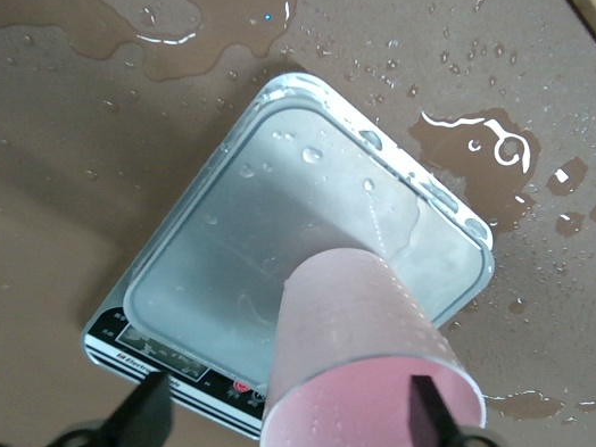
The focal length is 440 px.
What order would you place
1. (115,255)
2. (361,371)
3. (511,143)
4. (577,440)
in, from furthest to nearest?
(577,440)
(115,255)
(511,143)
(361,371)

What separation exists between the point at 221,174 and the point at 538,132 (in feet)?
0.535

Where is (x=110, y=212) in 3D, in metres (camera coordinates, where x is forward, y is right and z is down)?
(0.239, -0.099, -0.006)

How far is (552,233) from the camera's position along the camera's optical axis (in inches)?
9.84

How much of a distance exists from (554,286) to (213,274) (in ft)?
0.685

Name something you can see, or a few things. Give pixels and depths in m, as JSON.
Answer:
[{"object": "pink cup", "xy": [361, 380], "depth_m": 0.181}, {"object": "silver scale", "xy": [237, 266], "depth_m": 0.211}]

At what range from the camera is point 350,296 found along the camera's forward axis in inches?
6.56

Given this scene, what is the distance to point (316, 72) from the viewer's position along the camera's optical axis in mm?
209

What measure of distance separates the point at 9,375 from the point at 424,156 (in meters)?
0.291

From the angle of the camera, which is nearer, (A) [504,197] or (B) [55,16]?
(B) [55,16]

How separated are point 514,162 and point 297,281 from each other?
13.4 centimetres

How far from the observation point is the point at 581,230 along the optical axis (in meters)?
0.249

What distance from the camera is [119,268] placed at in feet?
0.835

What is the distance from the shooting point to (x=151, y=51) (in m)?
0.204

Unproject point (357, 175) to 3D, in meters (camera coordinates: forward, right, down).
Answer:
(0.191, 0.026, -0.021)

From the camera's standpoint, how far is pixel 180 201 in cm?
21.0

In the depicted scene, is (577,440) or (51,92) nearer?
(51,92)

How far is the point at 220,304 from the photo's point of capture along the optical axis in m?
0.221
